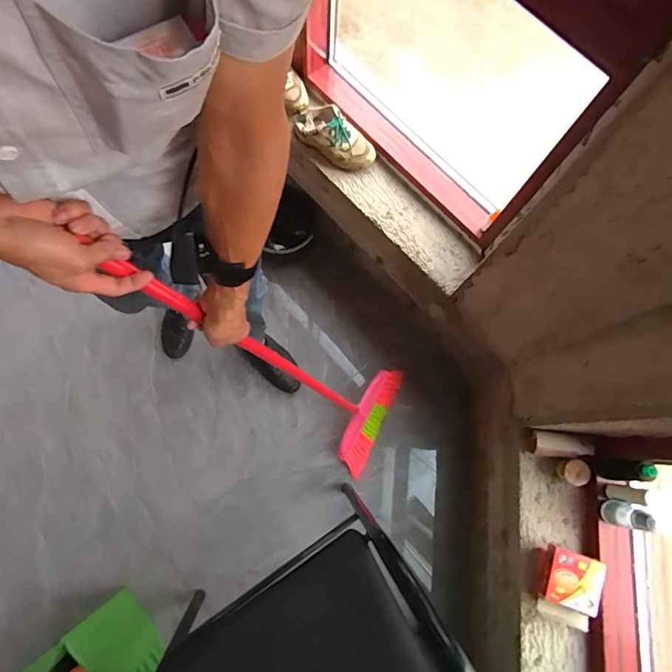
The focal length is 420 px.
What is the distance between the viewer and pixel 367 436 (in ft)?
4.22

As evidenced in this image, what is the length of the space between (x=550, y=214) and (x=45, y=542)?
154.6cm

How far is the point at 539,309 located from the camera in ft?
2.79

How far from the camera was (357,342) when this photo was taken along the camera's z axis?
4.615 ft

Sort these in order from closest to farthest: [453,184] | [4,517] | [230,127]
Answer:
[230,127], [453,184], [4,517]

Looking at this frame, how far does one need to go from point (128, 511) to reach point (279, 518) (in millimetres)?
467

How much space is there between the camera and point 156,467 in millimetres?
1283

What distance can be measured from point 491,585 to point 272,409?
2.535 ft

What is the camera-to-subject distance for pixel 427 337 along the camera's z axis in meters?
1.38

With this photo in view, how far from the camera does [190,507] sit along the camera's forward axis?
4.152 feet

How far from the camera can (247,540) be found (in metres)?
1.25

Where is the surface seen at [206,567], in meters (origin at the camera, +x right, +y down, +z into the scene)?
(-0.378, 0.675, 1.225)

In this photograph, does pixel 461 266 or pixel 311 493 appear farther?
pixel 311 493

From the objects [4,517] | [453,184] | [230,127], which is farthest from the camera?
[4,517]

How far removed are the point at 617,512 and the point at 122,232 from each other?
3.503 ft

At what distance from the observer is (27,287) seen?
135.9 cm

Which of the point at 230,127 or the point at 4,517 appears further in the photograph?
the point at 4,517

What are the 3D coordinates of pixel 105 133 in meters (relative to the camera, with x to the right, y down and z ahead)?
(-0.151, -0.132, 0.274)

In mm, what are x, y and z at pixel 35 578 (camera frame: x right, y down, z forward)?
(-872, 703, 1217)

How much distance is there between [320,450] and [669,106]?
1.13 metres

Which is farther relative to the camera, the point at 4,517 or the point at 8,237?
the point at 4,517

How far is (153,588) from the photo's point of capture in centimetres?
122.6

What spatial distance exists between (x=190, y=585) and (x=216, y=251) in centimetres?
114.3
